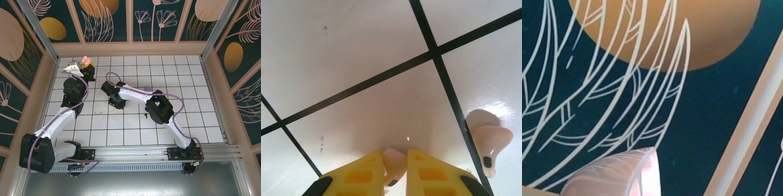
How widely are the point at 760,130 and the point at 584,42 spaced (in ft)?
0.847

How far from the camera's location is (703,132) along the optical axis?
50.5 cm

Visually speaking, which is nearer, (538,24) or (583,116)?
(538,24)

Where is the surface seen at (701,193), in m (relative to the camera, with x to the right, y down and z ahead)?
(0.070, 0.138, 0.531)

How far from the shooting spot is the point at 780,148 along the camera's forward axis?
0.529 m

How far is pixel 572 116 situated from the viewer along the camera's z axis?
47.5 centimetres

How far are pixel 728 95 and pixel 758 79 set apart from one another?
4.5cm

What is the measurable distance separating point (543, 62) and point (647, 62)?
0.389 feet

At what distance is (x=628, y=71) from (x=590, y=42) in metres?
0.054

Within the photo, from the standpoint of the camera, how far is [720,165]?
522 millimetres

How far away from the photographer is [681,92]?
0.485 meters

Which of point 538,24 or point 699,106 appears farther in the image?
point 699,106

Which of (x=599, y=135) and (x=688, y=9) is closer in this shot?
(x=688, y=9)

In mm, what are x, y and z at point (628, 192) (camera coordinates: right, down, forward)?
(-4, 16, 64)

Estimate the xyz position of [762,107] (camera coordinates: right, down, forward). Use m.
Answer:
(0.150, 0.013, 0.506)

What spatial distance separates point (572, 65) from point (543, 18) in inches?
2.27

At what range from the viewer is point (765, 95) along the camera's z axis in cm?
50.1

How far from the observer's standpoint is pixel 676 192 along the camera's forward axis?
20.67 inches

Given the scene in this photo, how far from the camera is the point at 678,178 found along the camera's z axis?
51.9 cm

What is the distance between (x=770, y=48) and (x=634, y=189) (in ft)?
1.475

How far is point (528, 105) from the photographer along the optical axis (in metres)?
0.465
